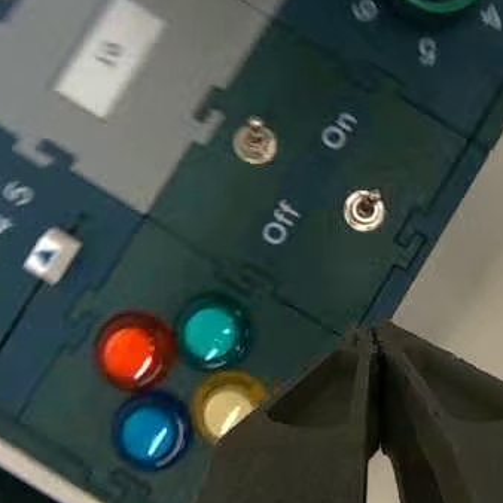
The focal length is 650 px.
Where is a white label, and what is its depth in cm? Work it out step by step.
Pixel: (109, 55)
Opposite edges: (79, 105), (143, 7)
Span in pixels = √((143 − 79)² + (105 − 7)²) = 117 px
Actual span ≈ 5.0 cm
Distance = focal length × actual span / span in pixels = 650 × 5.0 / 117 = 27.8 cm
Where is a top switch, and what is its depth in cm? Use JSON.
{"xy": [255, 142], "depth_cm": 27.2}
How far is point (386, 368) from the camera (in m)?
0.12
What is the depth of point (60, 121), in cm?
27.1
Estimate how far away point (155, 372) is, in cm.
26.2
